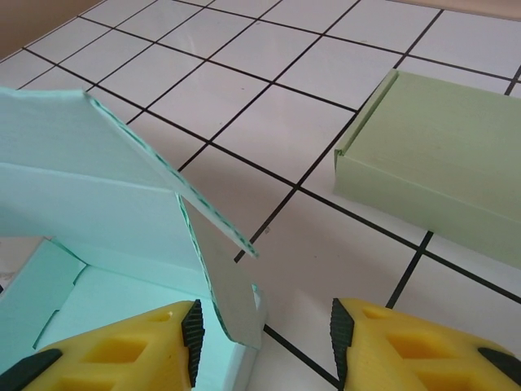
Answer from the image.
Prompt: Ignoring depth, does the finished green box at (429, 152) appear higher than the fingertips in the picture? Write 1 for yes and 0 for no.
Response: 1.

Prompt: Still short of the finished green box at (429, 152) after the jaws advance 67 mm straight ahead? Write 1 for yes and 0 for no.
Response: 1

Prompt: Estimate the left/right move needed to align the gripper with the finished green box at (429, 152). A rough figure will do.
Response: 11 cm right.

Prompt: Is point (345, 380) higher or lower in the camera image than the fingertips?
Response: Lower.

